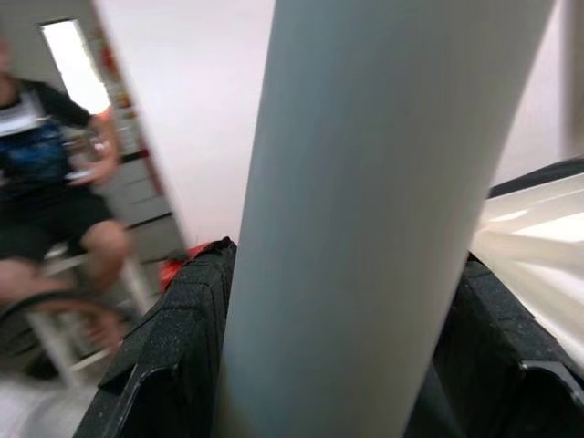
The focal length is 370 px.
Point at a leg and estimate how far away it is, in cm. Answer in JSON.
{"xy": [384, 201], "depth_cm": 5.5}
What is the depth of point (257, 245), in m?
0.061
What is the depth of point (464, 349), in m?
0.069
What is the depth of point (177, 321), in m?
0.065
